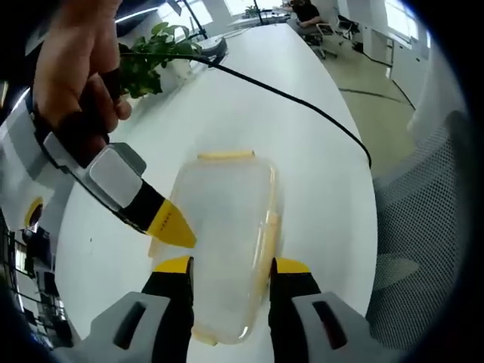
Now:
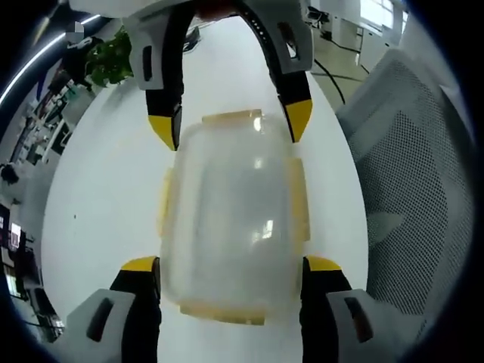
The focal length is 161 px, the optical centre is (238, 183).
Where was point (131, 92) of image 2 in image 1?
[152, 111]
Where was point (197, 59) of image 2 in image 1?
[221, 79]
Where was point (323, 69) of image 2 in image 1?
[353, 85]
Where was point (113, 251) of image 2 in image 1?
[125, 289]
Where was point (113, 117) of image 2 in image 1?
[131, 139]
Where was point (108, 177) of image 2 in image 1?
hidden
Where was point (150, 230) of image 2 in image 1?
hidden
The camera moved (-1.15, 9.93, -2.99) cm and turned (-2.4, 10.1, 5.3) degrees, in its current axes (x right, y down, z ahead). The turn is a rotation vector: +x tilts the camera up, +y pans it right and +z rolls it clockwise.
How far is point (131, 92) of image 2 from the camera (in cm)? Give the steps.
Same point in image 1: (152, 111)
Lens distortion: too large to triangulate
Depth ≈ 43.3 cm
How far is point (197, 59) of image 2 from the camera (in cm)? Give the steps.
Same point in image 1: (221, 79)
Lens distortion: too large to triangulate
Depth ≈ 41.4 cm
